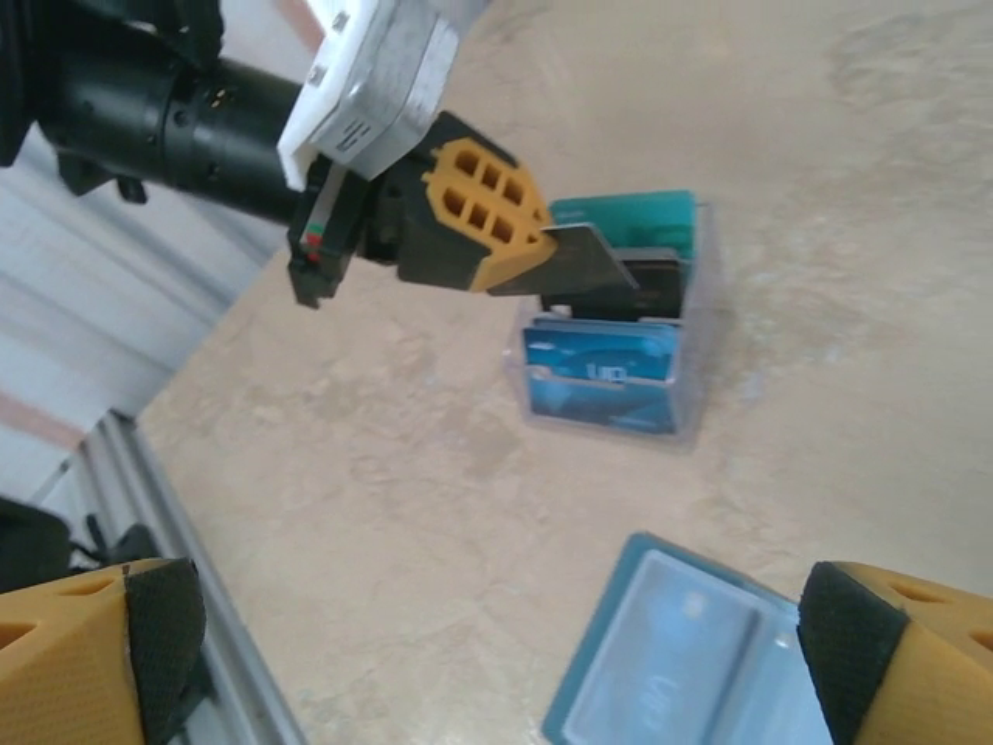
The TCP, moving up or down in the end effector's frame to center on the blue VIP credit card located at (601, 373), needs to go 3.1 inches down.
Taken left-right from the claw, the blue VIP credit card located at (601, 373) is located 2.2 inches to the right.
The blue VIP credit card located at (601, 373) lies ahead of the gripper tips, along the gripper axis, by 9.0 inches.
